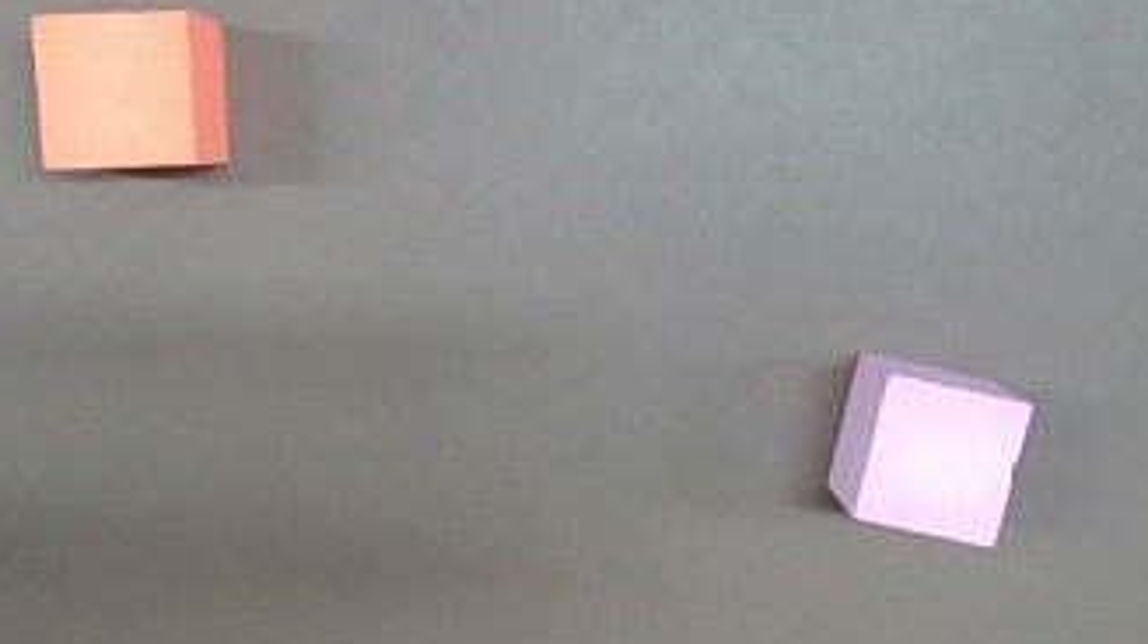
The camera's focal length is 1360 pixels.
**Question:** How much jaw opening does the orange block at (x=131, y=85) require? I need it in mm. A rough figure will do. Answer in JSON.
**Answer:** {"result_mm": 71}

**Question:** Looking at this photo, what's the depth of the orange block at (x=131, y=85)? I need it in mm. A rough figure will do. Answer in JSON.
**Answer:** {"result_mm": 529}

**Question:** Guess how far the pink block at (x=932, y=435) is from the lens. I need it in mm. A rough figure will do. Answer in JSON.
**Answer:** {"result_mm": 543}

